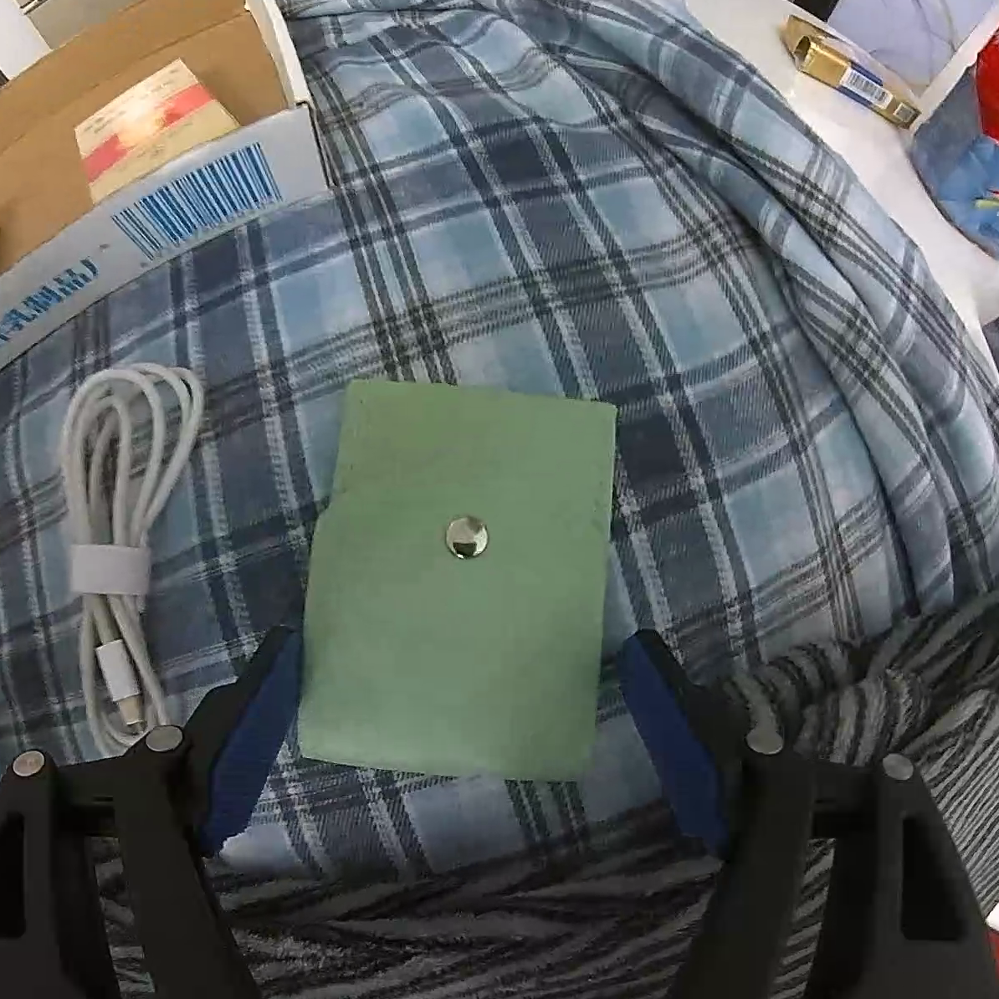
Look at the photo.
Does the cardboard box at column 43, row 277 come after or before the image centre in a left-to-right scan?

before

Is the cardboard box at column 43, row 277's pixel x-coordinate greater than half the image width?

no

